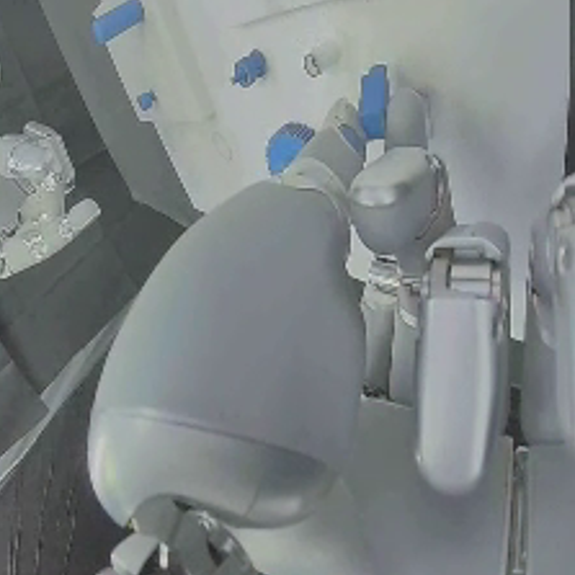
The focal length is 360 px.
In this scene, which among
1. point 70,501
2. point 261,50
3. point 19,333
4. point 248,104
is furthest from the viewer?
point 19,333

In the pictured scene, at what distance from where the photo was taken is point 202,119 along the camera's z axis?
0.254 m

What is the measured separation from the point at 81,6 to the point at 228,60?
12.60 inches

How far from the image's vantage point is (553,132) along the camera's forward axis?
3.82 inches

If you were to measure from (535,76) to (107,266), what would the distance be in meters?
1.460

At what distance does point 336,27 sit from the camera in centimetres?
13.4

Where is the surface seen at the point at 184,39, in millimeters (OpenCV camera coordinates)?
(-76, -135, 213)

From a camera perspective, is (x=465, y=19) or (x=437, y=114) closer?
(x=465, y=19)

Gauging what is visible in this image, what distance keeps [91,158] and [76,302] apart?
45.1 centimetres

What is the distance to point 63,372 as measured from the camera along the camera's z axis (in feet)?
4.030

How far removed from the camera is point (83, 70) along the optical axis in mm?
483

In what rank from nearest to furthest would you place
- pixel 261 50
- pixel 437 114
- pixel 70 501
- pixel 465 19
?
1. pixel 465 19
2. pixel 437 114
3. pixel 261 50
4. pixel 70 501

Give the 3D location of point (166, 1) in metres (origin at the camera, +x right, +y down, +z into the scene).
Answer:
(-0.088, -0.151, 0.196)

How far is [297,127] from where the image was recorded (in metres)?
0.189

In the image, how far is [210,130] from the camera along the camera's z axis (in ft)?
0.892

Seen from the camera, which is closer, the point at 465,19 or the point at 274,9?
the point at 465,19

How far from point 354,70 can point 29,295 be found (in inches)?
54.53

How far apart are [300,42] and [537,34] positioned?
0.111 metres

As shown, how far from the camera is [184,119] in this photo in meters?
0.268

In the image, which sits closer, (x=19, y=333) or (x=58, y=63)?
(x=58, y=63)

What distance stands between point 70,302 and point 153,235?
40.4 cm

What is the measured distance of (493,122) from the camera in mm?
112

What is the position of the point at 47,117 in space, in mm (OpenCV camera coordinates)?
(-779, -389, 916)
